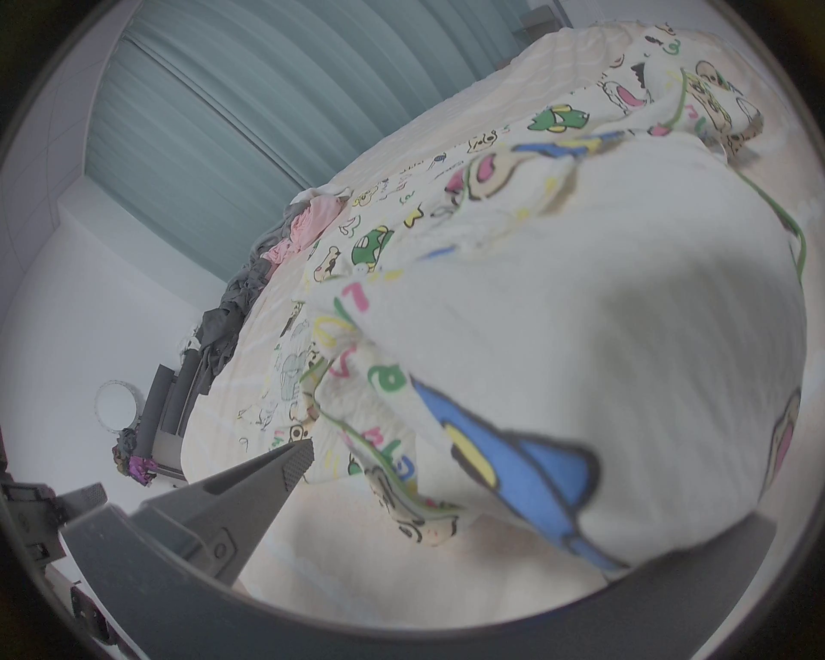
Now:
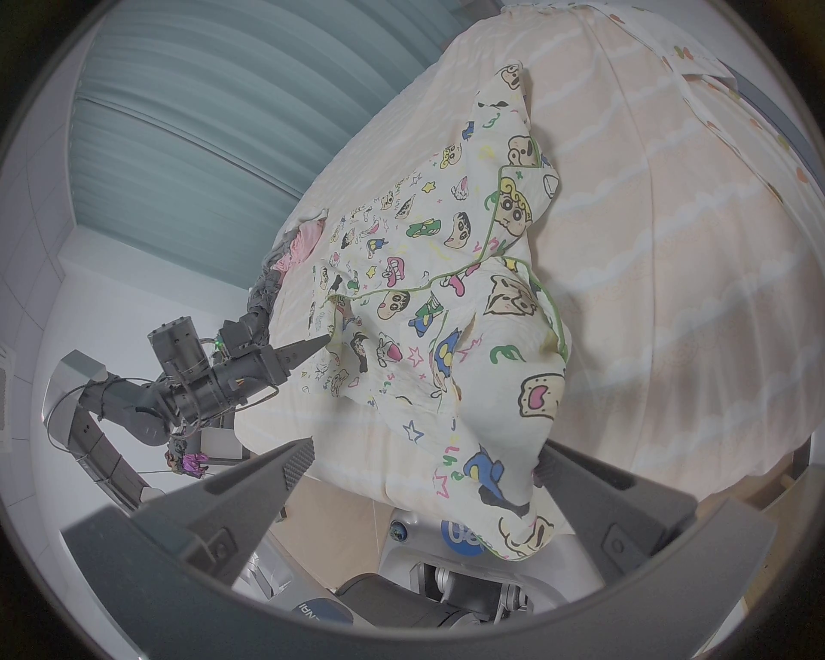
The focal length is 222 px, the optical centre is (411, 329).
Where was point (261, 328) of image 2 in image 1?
[228, 333]
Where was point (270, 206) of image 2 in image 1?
[281, 202]
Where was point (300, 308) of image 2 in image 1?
[282, 312]
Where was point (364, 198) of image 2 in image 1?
[422, 162]
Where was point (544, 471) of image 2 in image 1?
on the gripper
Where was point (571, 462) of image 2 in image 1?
on the gripper
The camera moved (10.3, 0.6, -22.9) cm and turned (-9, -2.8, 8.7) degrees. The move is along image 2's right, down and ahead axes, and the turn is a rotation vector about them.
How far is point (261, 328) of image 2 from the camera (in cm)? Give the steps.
Same point in image 1: (228, 333)
Lens distortion: too large to triangulate
Depth by eye ≈ 76.8 cm
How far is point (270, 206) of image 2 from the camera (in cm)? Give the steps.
Same point in image 1: (281, 202)
Lens distortion: too large to triangulate
Depth by eye ≈ 147.7 cm
